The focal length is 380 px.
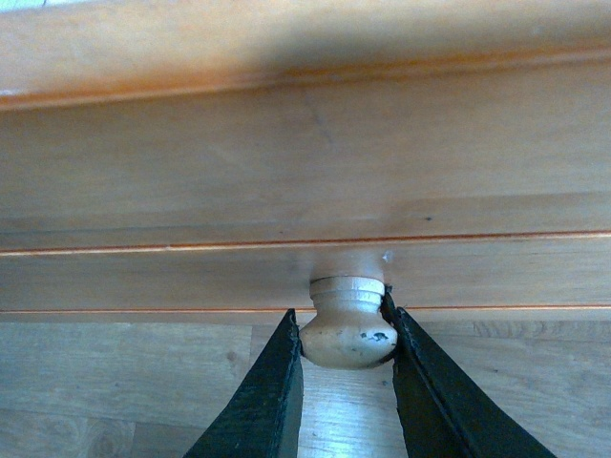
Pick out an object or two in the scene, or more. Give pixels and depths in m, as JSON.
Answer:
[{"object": "round knob", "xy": [347, 335], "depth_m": 0.084}]

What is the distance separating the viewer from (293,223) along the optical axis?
0.200 feet

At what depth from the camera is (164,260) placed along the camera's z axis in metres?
0.08

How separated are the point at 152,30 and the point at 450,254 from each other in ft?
0.20

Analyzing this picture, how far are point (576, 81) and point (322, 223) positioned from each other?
0.04 meters

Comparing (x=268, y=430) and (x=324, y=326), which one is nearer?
(x=268, y=430)

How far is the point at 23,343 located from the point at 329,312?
531 millimetres

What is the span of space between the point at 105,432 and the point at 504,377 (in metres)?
0.42

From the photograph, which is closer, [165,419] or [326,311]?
[326,311]

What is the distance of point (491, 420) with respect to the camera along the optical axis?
2.48 inches

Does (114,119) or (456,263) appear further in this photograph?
(456,263)

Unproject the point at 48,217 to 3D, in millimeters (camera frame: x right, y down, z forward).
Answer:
(-42, -3, 61)

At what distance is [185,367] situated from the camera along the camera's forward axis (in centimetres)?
42.5

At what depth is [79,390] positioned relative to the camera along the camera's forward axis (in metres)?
0.43

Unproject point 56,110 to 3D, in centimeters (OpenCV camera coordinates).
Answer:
(-2.6, -1.3, 4.0)

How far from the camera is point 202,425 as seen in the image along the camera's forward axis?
0.40 meters

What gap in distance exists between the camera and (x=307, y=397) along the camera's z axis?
395 mm

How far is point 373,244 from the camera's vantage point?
0.07 metres
